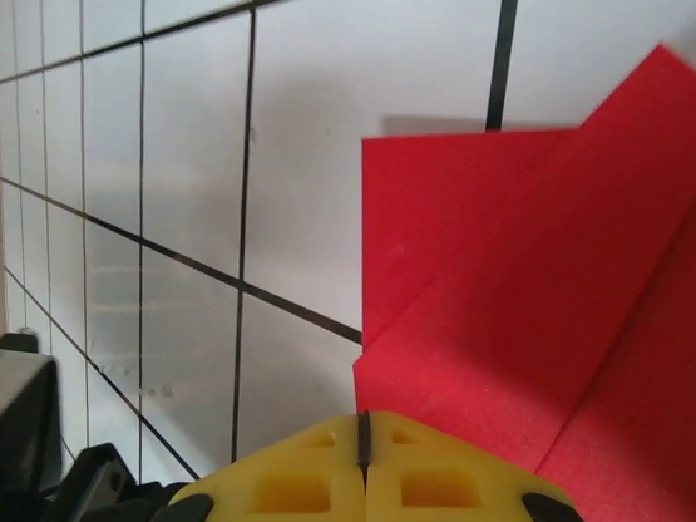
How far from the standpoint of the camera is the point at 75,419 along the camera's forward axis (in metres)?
0.386

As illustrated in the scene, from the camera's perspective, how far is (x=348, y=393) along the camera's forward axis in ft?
0.490

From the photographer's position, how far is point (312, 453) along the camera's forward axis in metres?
0.075

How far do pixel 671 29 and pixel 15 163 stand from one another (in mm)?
558

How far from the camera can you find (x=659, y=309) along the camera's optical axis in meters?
0.086

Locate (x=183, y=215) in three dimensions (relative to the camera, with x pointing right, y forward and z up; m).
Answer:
(-0.073, 0.222, 0.020)

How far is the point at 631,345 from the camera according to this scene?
0.295ft

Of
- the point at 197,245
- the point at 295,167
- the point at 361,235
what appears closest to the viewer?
the point at 361,235

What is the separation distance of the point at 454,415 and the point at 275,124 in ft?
0.354

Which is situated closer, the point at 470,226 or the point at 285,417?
the point at 470,226

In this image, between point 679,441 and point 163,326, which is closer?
point 679,441

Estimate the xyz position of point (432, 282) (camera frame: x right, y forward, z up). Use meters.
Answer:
(0.020, 0.120, -0.005)

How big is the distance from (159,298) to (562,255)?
204 mm

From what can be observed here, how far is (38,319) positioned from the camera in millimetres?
459

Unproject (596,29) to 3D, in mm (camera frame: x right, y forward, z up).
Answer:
(46, 91, 43)

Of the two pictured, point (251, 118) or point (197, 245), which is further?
point (197, 245)

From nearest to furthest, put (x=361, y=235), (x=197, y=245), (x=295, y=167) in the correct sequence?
1. (x=361, y=235)
2. (x=295, y=167)
3. (x=197, y=245)

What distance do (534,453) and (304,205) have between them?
9.6cm

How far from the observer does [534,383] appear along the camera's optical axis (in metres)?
0.102

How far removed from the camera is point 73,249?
1.167 feet

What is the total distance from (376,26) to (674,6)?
0.070m

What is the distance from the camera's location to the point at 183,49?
21.0 cm

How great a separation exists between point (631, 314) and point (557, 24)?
58 millimetres
